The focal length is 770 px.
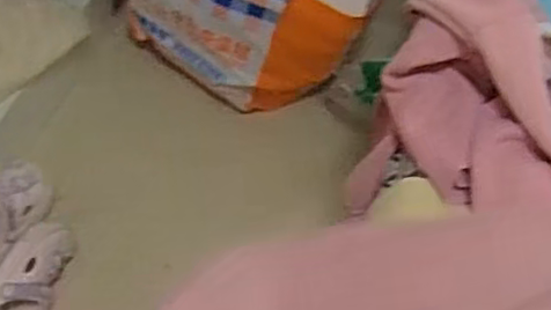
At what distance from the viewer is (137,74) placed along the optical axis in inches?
56.62

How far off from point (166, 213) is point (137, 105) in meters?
0.208

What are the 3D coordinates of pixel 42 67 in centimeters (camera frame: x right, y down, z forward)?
(-40.1, -15.0, 131.8)

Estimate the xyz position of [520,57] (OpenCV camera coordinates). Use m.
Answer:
(0.254, -0.102, 0.794)

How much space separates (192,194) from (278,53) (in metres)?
0.329

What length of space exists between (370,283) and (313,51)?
864mm

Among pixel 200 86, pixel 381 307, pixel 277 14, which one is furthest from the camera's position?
pixel 200 86

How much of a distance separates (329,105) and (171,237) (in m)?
0.386

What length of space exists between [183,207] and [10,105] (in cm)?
36.9

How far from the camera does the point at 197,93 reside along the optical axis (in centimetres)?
144.6

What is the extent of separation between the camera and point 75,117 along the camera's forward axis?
1.349 m

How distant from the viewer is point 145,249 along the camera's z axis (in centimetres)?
141.5

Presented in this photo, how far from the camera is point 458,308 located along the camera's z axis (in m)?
0.481

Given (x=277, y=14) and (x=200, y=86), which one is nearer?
(x=277, y=14)

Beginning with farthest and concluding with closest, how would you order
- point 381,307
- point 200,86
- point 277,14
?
point 200,86, point 277,14, point 381,307

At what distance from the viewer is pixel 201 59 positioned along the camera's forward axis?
4.542ft

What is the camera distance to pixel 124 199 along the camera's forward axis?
4.572ft

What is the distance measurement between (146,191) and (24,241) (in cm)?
31.6

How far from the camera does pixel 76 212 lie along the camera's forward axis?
1.344 meters

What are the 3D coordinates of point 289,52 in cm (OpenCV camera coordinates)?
(2.5, -17.5, 130.9)

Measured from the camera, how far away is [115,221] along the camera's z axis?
54.64 inches
